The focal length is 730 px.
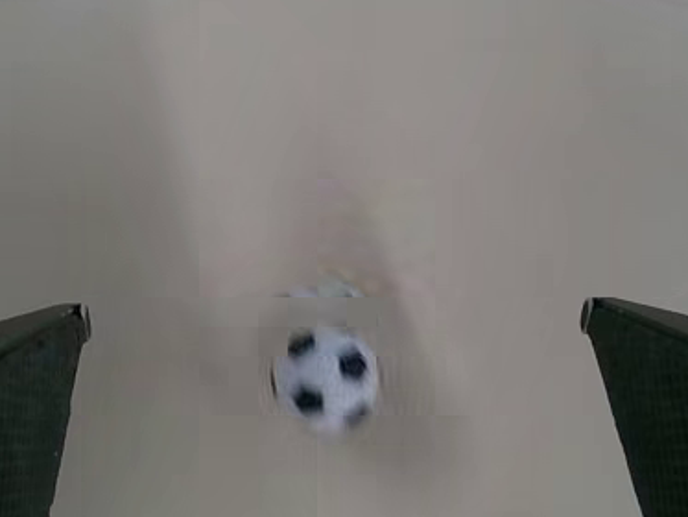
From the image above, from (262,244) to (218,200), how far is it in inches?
0.79

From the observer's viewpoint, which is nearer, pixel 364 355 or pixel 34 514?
pixel 34 514

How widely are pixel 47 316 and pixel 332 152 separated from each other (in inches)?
5.32

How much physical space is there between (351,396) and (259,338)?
2.6 centimetres

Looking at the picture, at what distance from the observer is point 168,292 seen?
7.10 inches

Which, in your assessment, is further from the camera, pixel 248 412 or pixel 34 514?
pixel 248 412

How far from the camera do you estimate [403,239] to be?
0.20 m

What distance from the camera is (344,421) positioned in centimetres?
16.0

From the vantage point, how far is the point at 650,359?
0.286 ft

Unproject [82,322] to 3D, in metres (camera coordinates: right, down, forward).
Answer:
(-0.037, 0.009, 0.101)

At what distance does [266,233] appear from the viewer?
0.20 m

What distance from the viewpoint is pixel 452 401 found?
0.17 m

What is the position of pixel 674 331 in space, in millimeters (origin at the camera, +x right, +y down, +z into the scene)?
(37, 8, 83)

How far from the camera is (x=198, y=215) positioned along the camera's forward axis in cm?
19.8

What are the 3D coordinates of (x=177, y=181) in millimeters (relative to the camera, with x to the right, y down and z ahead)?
(-47, -22, 205)

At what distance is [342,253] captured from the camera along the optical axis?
0.19 meters

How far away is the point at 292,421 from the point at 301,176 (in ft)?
0.26

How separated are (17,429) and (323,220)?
0.431 feet

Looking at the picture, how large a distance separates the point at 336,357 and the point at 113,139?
0.10m

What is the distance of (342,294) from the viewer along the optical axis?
18.5 centimetres
